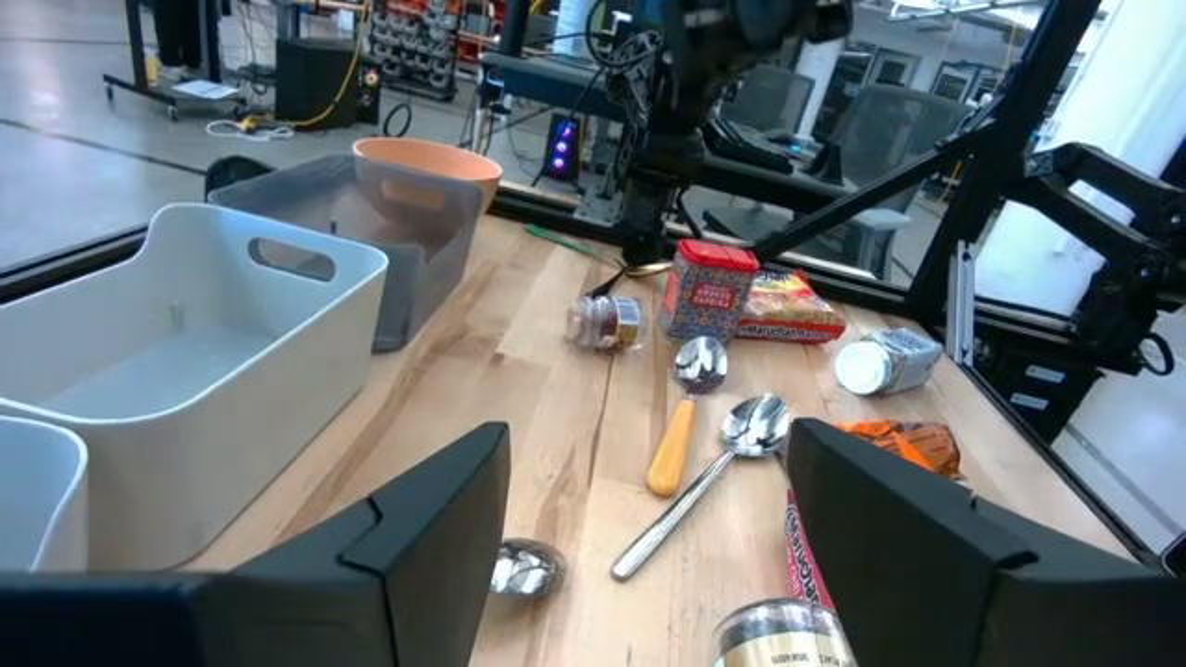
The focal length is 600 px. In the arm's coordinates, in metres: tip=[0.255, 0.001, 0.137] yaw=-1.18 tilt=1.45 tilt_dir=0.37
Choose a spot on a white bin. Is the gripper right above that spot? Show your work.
White bin: pixel (188, 354)
Spot straight below the gripper: below the picture
Offset right in the picture ≈ -0.226 m
Offset up in the picture ≈ 0.220 m
Picture right, in the arm's axes = (cos(yaw), sin(yaw)) = (cos(-1.18), sin(-1.18)) = (0.381, -0.925)
Picture up, in the arm's axes = (-sin(yaw), cos(yaw)) = (0.925, 0.381)
Move = offset right × picture right + offset up × picture up = -0.226 × (0.381, -0.925) + 0.220 × (0.925, 0.381) = (0.117, 0.293) m
New position = tip + move = (0.255, 0.001) + (0.117, 0.293) = (0.372, 0.294) m
Distance to move = √(0.117² + 0.293²) = 0.315 m
Lined up (within 0.02 m)? 0.315 ≥ 0.02, so no
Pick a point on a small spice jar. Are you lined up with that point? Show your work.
Small spice jar: pixel (714, 269)
Spot straight below the gripper: below the picture
Offset right in the picture ≈ 0.107 m
Offset up in the picture ≈ 0.389 m
Picture right, in the arm's axes = (cos(yaw), sin(yaw)) = (cos(-1.18), sin(-1.18)) = (0.381, -0.925)
Picture up, in the arm's axes = (-sin(yaw), cos(yaw)) = (0.925, 0.381)
Move = offset right × picture right + offset up × picture up = 0.107 × (0.381, -0.925) + 0.389 × (0.925, 0.381) = (0.401, 0.049) m
New position = tip + move = (0.255, 0.001) + (0.401, 0.049) = (0.656, 0.050) m
Distance to move = √(0.401² + 0.049²) = 0.404 m
Lined up (within 0.02 m)? 0.404 ≥ 0.02, so no
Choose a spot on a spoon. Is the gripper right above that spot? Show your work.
Spoon: pixel (755, 428)
Spot straight below the gripper: below the picture
Offset right in the picture ≈ 0.126 m
Offset up in the picture ≈ 0.241 m
Picture right, in the arm's axes = (cos(yaw), sin(yaw)) = (cos(-1.18), sin(-1.18)) = (0.381, -0.925)
Picture up, in the arm's axes = (-sin(yaw), cos(yaw)) = (0.925, 0.381)
Move = offset right × picture right + offset up × picture up = 0.126 × (0.381, -0.925) + 0.241 × (0.925, 0.381) = (0.271, -0.025) m
New position = tip + move = (0.255, 0.001) + (0.271, -0.025) = (0.526, -0.024) m
Distance to move = √(0.271² + (-0.025)²) = 0.272 m
Lined up (within 0.02 m)? 0.272 ≥ 0.02, so no
